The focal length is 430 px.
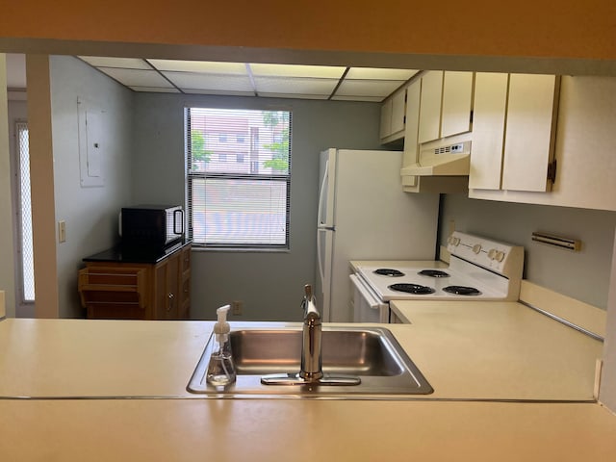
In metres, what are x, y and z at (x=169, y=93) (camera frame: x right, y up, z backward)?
(-1.22, 1.22, -3.81)

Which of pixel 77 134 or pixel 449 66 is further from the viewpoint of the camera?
pixel 77 134

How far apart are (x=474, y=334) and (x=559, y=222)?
677mm

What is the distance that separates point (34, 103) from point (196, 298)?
2.14 meters

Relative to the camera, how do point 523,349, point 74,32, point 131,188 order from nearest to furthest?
point 74,32 → point 523,349 → point 131,188

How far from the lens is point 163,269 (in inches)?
121

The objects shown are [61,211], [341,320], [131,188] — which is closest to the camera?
[61,211]

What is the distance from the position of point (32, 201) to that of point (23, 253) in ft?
6.77

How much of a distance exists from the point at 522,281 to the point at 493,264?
6.5 inches

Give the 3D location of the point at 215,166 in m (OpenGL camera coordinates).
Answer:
(-0.85, 0.59, -3.95)

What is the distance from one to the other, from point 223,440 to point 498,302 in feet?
5.34

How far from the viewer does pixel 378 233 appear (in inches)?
124

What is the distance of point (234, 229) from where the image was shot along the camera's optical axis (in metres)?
4.03

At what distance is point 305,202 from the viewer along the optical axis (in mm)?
3998

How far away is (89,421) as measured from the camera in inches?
36.3

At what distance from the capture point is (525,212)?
83.0 inches

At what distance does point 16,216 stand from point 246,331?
3.57 metres

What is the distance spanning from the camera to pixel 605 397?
1.05 meters

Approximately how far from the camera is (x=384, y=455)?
83 centimetres

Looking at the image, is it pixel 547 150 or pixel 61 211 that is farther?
pixel 61 211

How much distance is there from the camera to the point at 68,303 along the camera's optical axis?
272 centimetres

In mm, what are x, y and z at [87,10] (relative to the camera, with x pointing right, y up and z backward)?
(-445, 445, -868)

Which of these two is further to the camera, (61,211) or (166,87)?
(166,87)
